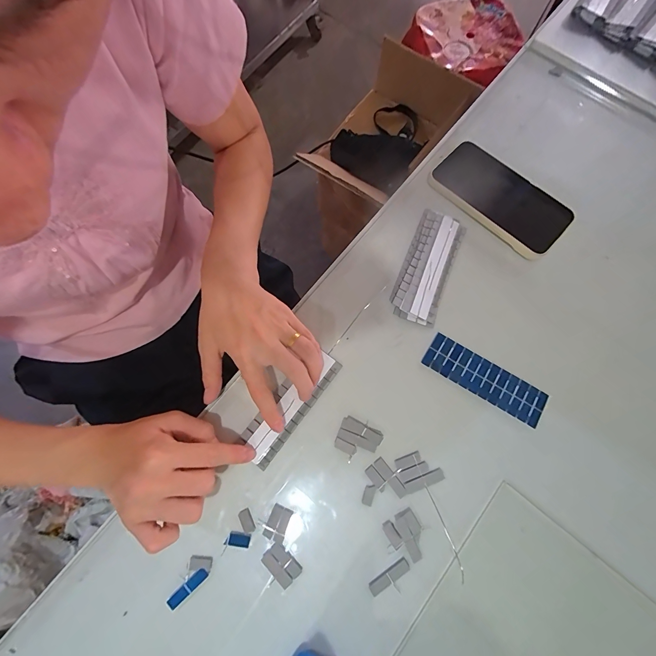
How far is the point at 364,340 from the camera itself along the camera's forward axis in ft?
1.12

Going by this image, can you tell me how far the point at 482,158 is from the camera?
0.39 metres

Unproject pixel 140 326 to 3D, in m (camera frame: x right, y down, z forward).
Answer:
(-0.221, -0.002, 0.378)

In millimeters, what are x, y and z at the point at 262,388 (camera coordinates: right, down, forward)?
(-60, 56, 295)

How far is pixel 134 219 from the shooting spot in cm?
28.1

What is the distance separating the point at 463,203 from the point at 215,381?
34.0 centimetres

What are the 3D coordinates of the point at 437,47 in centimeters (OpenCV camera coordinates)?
(30.1, -77.1, 87.7)

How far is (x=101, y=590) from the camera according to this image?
28.5 cm

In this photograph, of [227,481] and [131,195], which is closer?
[131,195]

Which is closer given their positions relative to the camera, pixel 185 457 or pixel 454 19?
pixel 185 457

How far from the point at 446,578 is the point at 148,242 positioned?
1.372ft

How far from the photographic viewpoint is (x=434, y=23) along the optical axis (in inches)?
35.07

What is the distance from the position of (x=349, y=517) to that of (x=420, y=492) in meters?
0.07

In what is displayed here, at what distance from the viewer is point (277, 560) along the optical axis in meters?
0.29

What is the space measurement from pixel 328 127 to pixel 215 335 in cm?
160.1

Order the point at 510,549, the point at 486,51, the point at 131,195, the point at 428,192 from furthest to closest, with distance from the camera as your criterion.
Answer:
the point at 486,51 > the point at 428,192 > the point at 510,549 > the point at 131,195

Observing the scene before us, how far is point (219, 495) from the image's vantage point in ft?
0.99

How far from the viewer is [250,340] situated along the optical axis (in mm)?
292

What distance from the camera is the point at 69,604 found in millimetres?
279

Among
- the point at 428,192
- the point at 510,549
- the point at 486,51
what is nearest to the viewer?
the point at 510,549

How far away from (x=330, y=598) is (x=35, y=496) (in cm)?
76.3

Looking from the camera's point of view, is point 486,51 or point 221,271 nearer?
point 221,271

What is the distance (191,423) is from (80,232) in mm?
184
